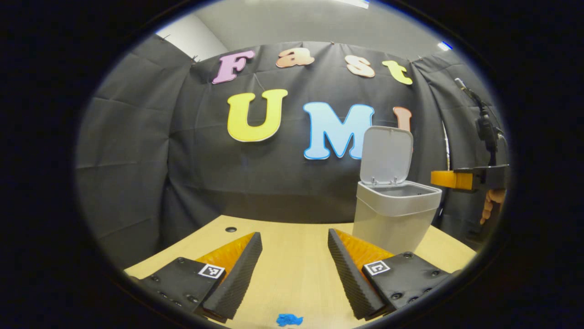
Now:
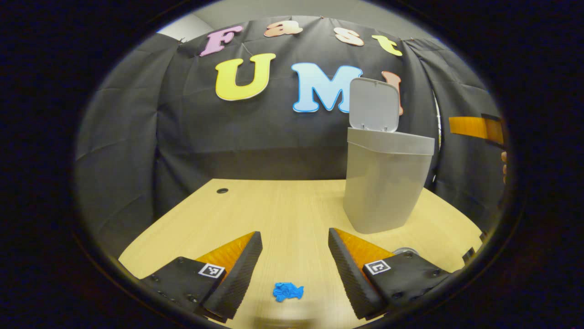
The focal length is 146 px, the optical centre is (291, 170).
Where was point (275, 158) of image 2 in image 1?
[285, 202]
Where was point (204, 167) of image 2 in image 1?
[214, 204]
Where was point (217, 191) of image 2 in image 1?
[226, 229]
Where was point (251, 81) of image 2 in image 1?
[263, 121]
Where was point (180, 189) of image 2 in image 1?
[190, 221]
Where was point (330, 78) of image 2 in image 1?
[342, 121]
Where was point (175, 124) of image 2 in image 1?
[187, 156]
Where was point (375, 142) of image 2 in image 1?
[382, 206]
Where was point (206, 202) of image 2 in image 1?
[214, 238]
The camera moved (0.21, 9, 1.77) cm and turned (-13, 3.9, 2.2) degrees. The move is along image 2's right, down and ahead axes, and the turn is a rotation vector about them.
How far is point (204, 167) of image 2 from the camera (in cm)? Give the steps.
Match in image 1: (214, 204)
Lens distortion: too large to triangulate
Depth by eye ≈ 74.8 cm
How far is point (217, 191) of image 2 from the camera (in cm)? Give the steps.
Match in image 1: (226, 229)
Lens distortion: too large to triangulate
Depth by eye ≈ 63.0 cm
